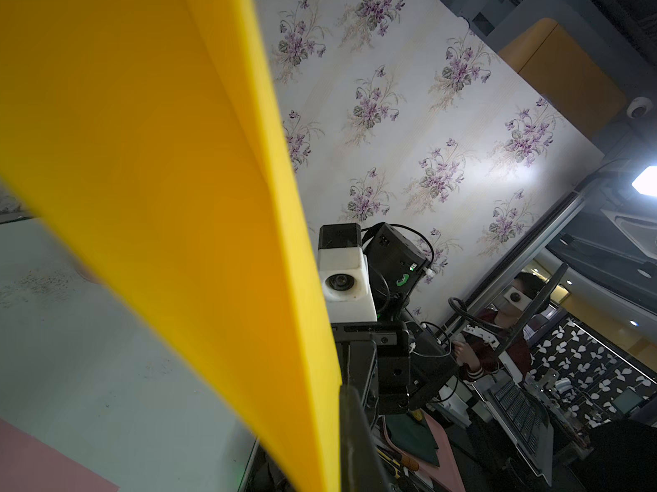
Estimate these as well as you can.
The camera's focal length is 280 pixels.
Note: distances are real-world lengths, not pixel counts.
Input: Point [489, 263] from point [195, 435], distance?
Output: 76.4 centimeters
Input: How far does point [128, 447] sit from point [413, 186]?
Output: 74.2 centimeters
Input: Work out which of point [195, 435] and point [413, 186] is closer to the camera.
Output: point [195, 435]
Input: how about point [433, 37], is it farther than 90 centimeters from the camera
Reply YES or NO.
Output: NO
